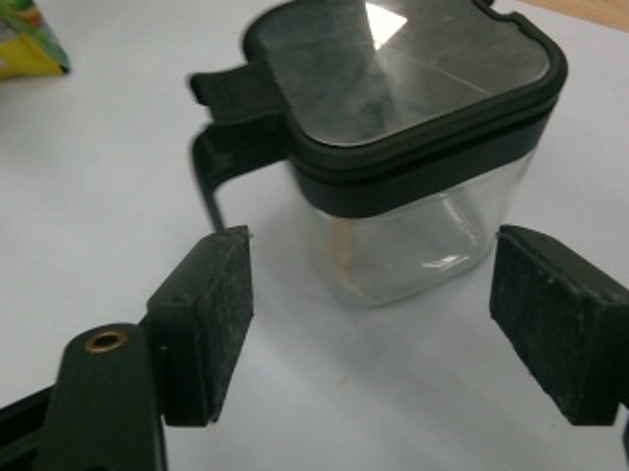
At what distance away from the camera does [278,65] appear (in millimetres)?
113

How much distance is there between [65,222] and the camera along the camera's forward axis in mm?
215

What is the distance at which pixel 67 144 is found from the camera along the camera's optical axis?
0.806 feet

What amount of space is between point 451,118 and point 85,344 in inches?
3.27

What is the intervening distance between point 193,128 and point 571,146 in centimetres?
19.2

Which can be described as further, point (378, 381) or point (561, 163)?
point (561, 163)

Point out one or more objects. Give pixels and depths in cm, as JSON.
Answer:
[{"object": "jar", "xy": [405, 148], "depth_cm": 9.4}]

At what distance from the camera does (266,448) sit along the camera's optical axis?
146 millimetres

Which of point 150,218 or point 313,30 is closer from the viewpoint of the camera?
point 313,30

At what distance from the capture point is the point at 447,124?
3.70 inches

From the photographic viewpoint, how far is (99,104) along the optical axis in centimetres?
26.0

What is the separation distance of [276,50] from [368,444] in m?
0.126

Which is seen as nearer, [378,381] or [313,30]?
[313,30]

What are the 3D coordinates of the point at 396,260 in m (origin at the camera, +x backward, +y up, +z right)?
(-0.176, -0.010, 0.034)

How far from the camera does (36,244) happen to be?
0.690 ft

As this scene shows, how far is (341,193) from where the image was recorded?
0.100m

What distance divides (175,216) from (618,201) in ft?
0.646

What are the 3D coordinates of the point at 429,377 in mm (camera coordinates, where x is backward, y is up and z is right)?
(-149, -51, 41)
